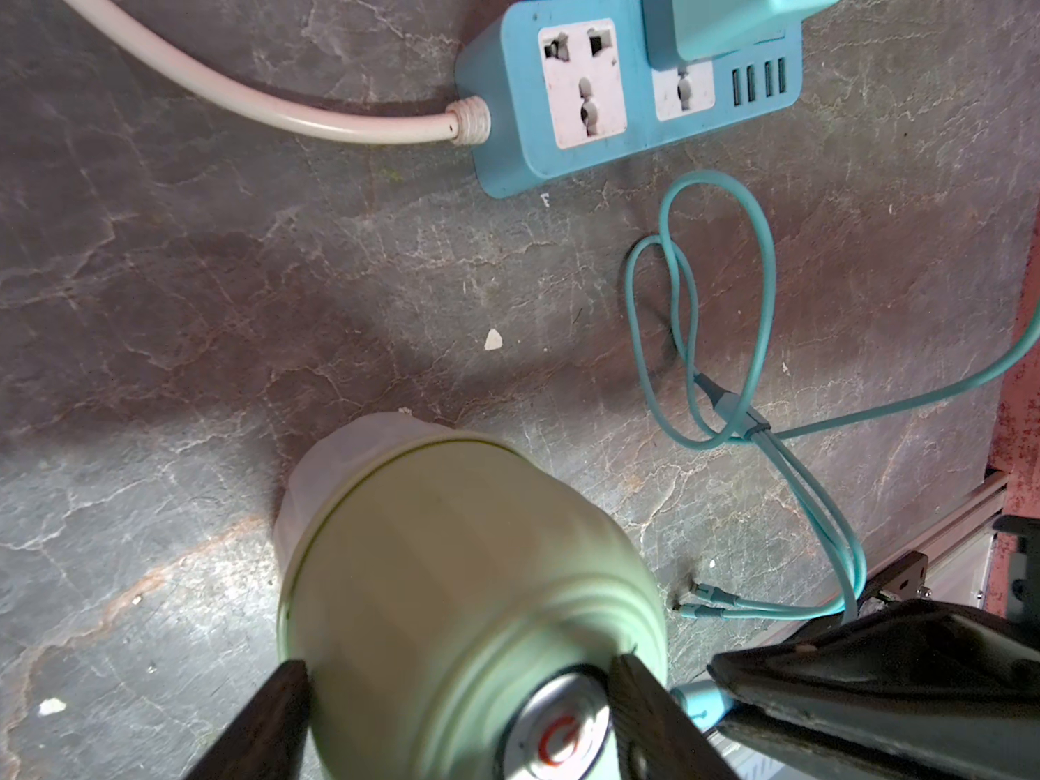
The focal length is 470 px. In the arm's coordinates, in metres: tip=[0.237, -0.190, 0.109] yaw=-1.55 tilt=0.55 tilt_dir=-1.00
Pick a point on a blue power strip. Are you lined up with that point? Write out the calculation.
Blue power strip: at (498, 68)
Going straight down, the gripper lands at: (459, 682)
Offset right in the image ≈ 0.051 m
Offset up in the image ≈ 0.142 m
Image right, in the arm's axes = (cos(yaw), sin(yaw)) = (cos(-1.55), sin(-1.55)) = (0.021, -1.000)
Image up, in the arm's axes = (-sin(yaw), cos(yaw)) = (1.000, 0.021)
Move = offset right × image right + offset up × image up = 0.051 × (0.021, -1.000) + 0.142 × (1.000, 0.021) = (0.143, -0.048) m
Target = tip + move = (0.237, -0.190) + (0.143, -0.048) = (0.380, -0.238) m
Length of the move = √(0.143² + (-0.048)²) = 0.151 m
Lined up (within 0.02 m)? 0.151 ≥ 0.02, so no
